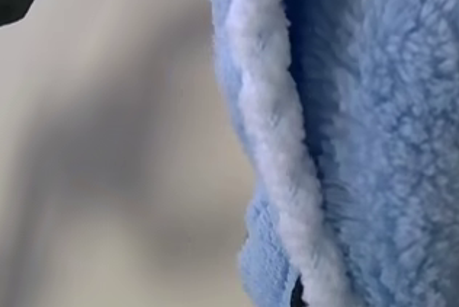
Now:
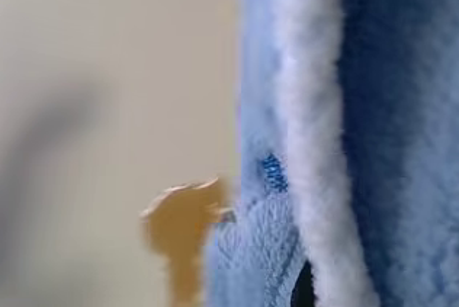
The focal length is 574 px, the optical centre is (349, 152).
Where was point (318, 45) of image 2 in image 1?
moved
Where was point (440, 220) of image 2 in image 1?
moved
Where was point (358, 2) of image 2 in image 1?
moved
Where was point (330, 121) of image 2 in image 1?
moved
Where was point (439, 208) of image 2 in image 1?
moved
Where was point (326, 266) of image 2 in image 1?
moved
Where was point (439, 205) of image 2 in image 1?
moved
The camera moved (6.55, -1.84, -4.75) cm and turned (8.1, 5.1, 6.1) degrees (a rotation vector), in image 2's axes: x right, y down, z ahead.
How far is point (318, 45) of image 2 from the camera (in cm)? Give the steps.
Match in image 1: it moved, so can't triangulate
Depth by eye ≈ 8.4 cm
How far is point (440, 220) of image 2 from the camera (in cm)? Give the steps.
Match in image 1: it moved, so can't triangulate
Depth by eye ≈ 8.4 cm
